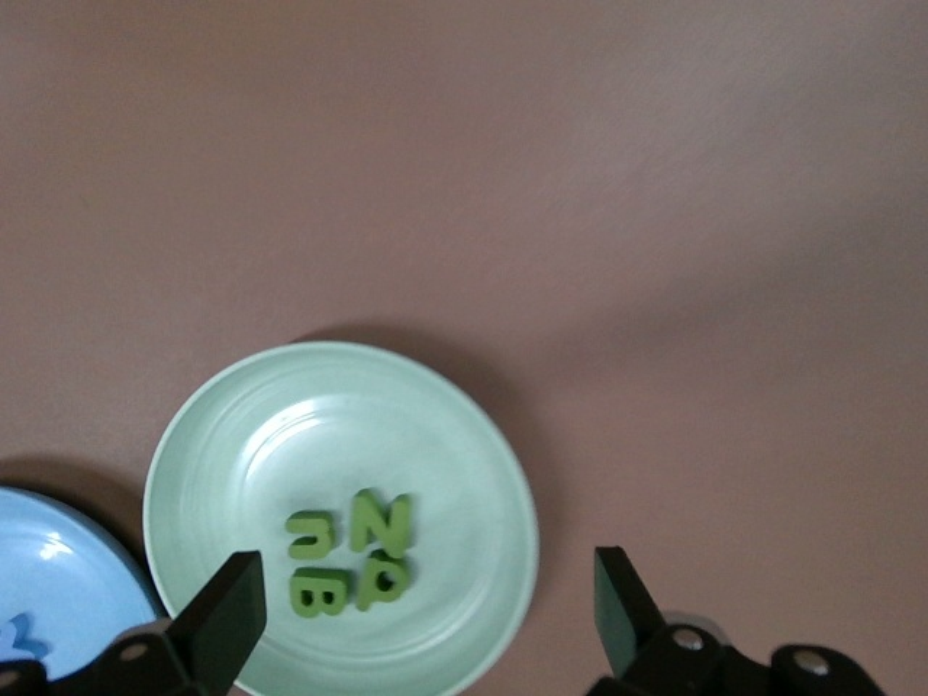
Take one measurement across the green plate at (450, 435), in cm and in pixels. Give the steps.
Physical span ≈ 19.8 cm
Edge pixels: (142, 519), (535, 519)
Apparent span = 535 − 142 = 393 px
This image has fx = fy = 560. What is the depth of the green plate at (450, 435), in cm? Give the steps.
Depth = focal length × physical span / apparent span = 560 × 19.8 / 393 = 28.2 cm
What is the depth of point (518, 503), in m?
0.271
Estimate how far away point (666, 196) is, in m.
0.266
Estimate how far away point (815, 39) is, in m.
0.251
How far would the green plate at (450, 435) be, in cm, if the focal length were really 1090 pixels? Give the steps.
Depth = focal length × physical span / apparent span = 1090 × 19.8 / 393 = 54.9 cm
